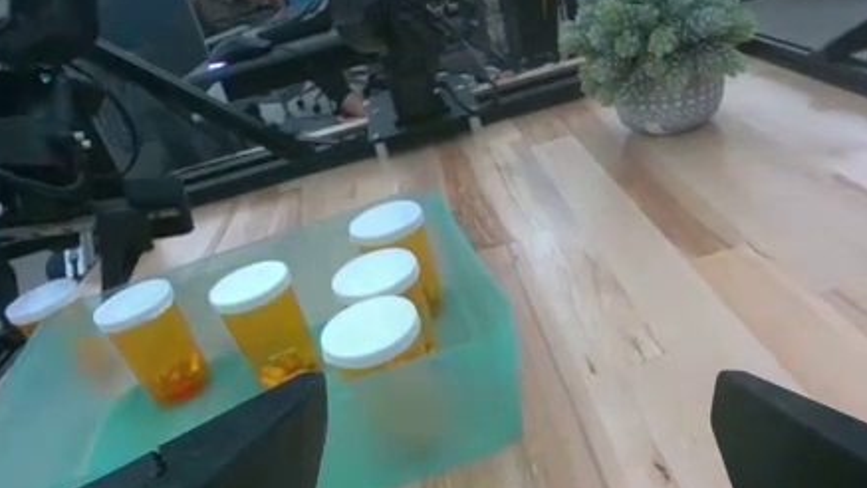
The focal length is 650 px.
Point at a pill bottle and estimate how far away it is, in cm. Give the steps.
Pixel: (252, 298)
Opposite edges: (233, 336), (300, 310)
Span in the image = √((300 - 233)² + (336 - 310)²) = 72 px
True span ≈ 3.7 cm
Distance from the camera = focal length · true span / span in the image = 650 · 3.7 / 72 = 33.4 cm
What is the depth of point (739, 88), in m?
0.619
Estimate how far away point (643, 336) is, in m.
0.341
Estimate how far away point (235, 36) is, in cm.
124.2
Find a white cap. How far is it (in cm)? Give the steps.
Pixel: (371, 330)
Opposite edges: (322, 349), (416, 317)
Span in the image = √((416 - 322)² + (349 - 317)²) = 99 px
True span ≈ 4.2 cm
Distance from the camera = focal length · true span / span in the image = 650 · 4.2 / 99 = 27.6 cm
